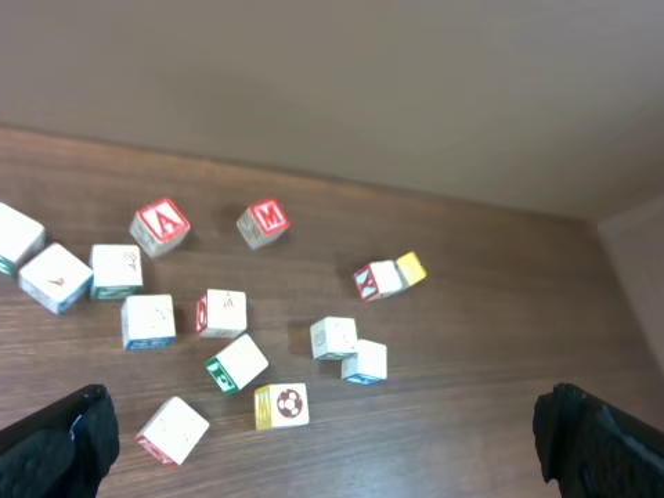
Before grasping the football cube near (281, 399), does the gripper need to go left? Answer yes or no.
yes
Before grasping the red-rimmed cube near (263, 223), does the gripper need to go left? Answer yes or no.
yes
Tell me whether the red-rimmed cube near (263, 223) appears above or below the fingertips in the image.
above
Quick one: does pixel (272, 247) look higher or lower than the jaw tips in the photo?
higher
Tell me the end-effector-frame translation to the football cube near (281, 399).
left by 0.037 meters; down by 0.173 meters; forward by 0.179 meters
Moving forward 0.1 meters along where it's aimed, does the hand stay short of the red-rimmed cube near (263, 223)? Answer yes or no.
yes
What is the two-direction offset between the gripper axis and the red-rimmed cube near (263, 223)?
left by 0.060 meters; down by 0.079 meters
